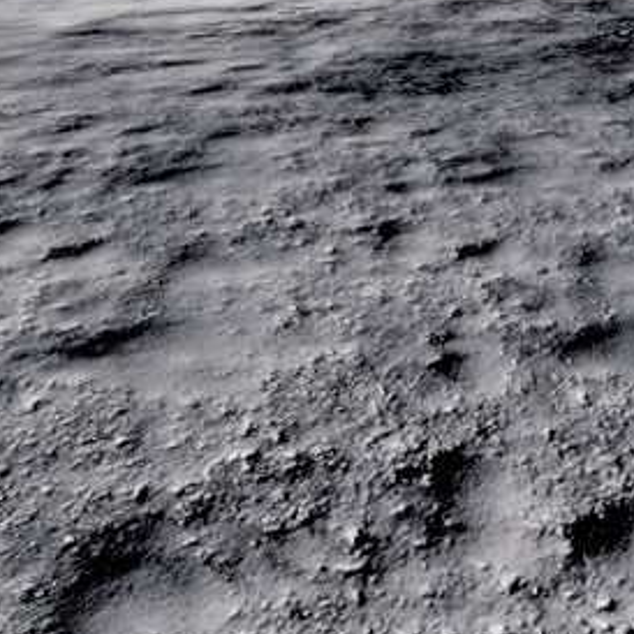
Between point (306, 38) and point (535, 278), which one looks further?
point (306, 38)

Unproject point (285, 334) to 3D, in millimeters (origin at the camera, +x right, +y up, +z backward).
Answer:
(-255, -190, -6408)

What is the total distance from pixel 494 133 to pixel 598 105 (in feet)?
8.65

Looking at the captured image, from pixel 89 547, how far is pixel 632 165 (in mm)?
8952

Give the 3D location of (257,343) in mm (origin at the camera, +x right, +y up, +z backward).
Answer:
(-480, -262, -6274)

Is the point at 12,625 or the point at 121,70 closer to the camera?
the point at 12,625

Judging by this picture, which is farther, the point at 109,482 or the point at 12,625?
the point at 109,482

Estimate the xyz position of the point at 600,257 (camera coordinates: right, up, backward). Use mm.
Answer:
(2928, 551, -7815)

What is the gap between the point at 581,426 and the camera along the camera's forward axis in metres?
5.27

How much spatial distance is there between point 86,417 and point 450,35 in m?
15.3

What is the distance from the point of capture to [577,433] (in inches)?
205

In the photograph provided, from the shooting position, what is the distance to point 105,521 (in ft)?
14.5

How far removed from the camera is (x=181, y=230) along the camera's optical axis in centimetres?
838

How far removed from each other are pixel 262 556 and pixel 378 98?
34.2ft

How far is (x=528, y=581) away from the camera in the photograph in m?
3.98

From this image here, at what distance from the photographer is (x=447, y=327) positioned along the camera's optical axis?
652 centimetres

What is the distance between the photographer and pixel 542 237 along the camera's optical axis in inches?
326

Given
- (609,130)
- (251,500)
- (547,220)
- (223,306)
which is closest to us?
(251,500)

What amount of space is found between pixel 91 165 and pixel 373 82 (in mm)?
6013

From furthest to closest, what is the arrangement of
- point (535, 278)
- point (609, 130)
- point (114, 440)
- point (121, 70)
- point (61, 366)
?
point (121, 70) → point (609, 130) → point (535, 278) → point (61, 366) → point (114, 440)

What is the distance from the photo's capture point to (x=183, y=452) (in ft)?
16.5

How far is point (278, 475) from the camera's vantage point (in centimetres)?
481

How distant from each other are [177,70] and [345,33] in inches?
197
